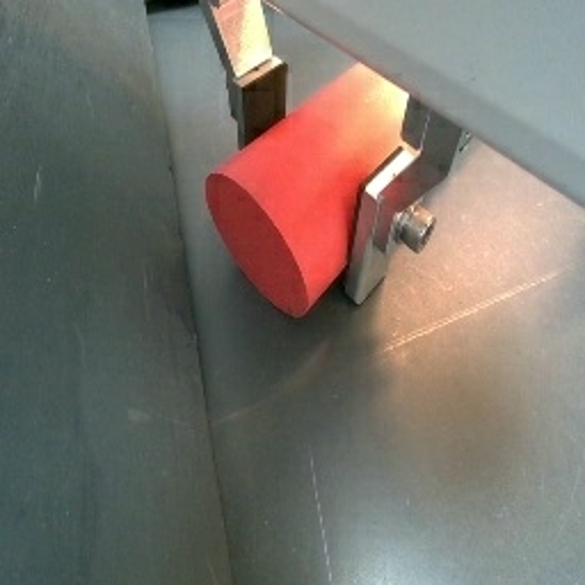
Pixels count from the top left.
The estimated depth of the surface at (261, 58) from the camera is 13.1 cm.
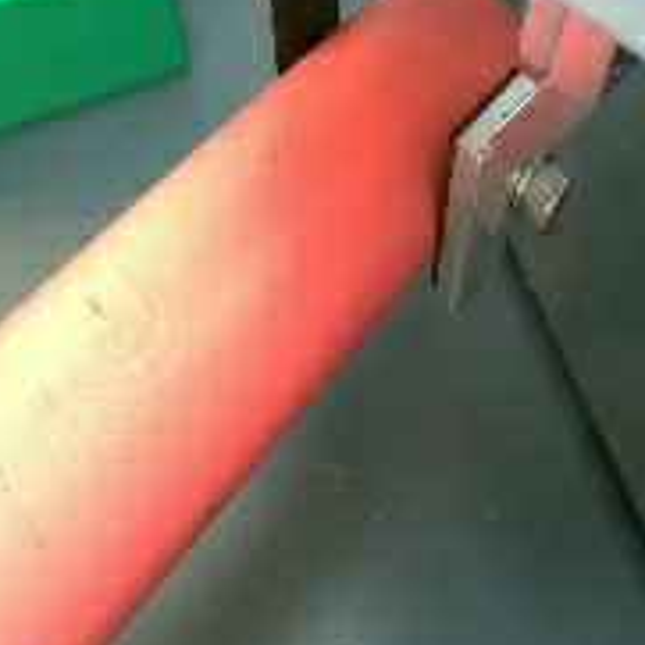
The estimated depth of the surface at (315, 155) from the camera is 12.2 cm.
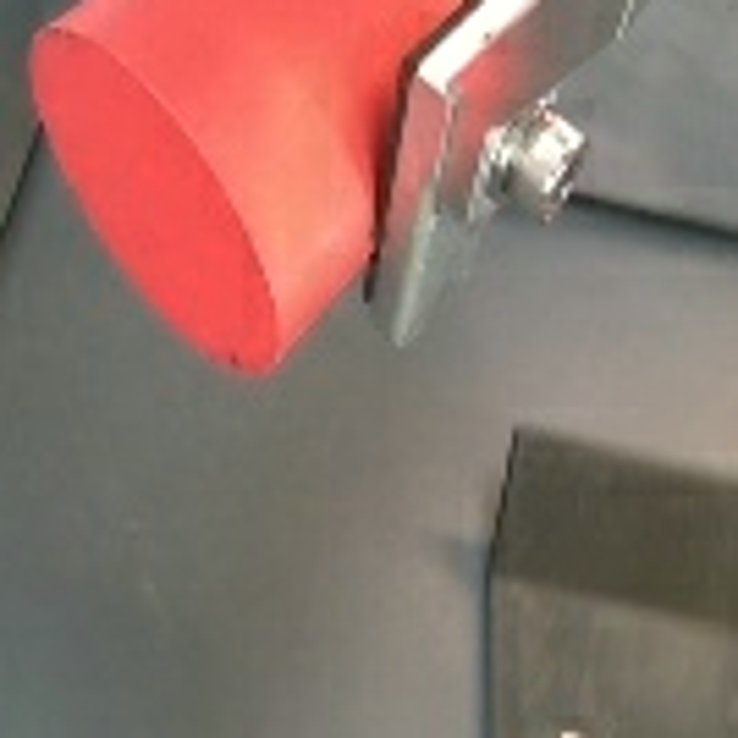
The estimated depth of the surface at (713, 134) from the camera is 40.7 cm.
